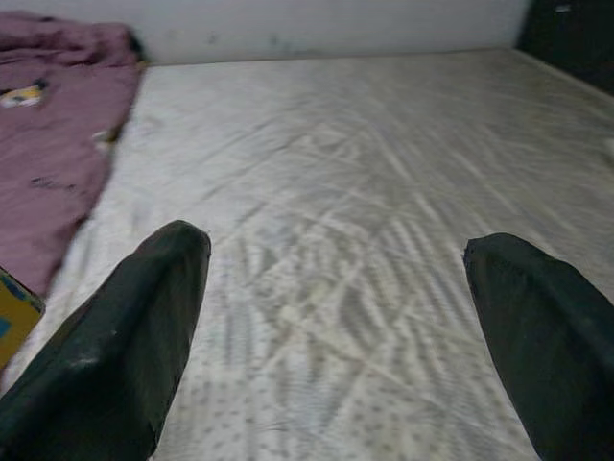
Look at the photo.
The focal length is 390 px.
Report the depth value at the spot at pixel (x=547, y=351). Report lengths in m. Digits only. 0.071
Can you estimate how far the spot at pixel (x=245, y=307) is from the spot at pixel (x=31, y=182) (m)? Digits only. 0.455
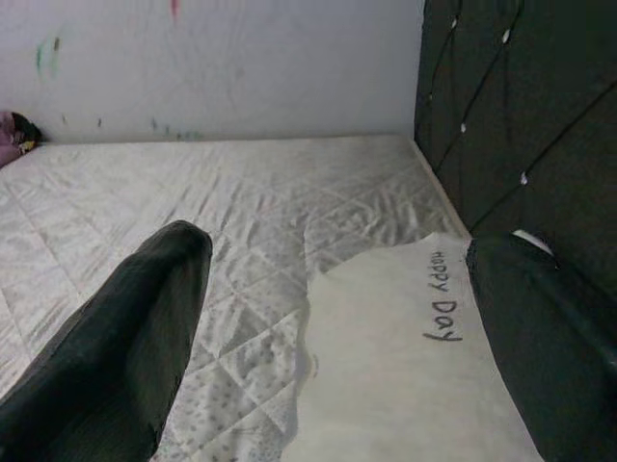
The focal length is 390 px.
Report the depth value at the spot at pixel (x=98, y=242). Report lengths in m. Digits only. 0.815
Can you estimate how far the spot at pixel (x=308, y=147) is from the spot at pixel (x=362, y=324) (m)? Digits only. 0.857
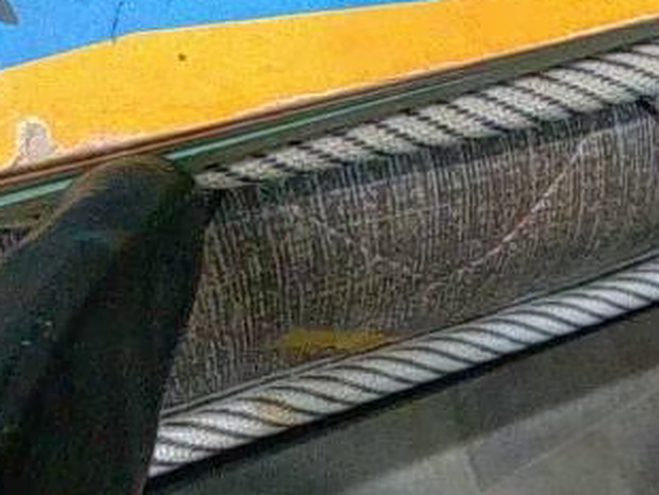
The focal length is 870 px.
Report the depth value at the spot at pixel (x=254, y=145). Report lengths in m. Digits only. 0.109
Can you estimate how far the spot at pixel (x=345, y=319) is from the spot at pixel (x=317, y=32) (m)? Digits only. 0.048
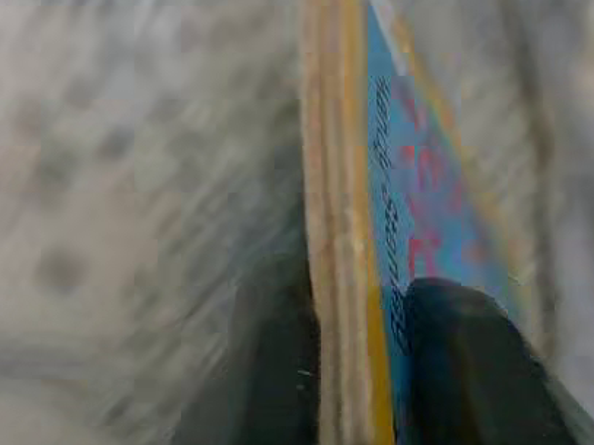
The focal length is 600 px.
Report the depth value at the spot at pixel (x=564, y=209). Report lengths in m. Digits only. 0.289
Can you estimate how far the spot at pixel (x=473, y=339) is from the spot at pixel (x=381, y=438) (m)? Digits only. 0.016
